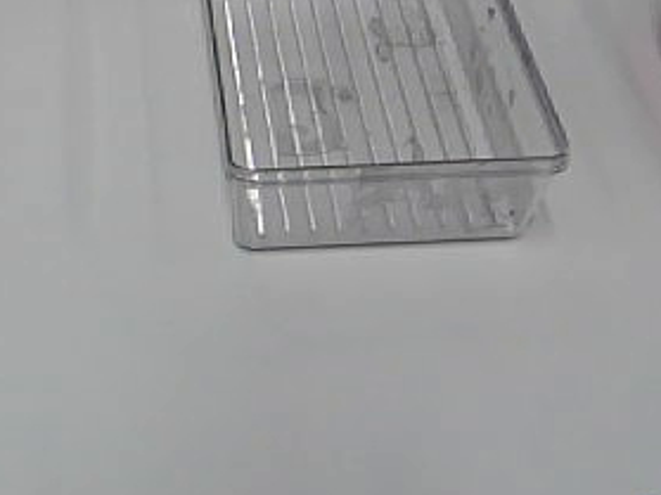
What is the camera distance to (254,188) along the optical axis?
17.64 inches

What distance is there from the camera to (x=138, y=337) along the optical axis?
44.4 cm

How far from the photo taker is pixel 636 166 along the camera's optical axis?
0.540m

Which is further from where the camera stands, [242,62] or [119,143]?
[242,62]

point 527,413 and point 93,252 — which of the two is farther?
point 93,252

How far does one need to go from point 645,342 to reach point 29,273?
9.51 inches

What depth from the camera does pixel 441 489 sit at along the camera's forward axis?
0.414m

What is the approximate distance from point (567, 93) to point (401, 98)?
78 millimetres

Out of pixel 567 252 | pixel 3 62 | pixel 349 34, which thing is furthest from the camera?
pixel 349 34

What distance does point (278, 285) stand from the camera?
0.470 m

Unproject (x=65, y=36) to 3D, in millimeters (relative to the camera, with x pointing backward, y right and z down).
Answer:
(-562, -129, -103)

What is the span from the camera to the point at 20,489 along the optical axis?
1.289 feet

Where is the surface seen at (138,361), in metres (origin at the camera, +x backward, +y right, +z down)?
(-0.436, -0.072, 0.043)

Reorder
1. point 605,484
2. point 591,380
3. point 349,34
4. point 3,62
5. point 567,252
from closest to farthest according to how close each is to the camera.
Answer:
point 605,484 → point 591,380 → point 567,252 → point 3,62 → point 349,34

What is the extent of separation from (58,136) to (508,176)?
0.196m

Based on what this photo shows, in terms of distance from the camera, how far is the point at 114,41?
564mm

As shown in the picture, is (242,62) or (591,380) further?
(242,62)

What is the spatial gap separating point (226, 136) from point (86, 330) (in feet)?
0.324

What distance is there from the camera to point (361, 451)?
421 mm

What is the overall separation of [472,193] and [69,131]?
17.9 centimetres

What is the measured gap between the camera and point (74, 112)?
52.6 centimetres

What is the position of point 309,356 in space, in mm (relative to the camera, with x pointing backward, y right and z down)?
(-448, -8, 42)

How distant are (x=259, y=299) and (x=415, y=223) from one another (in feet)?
0.240
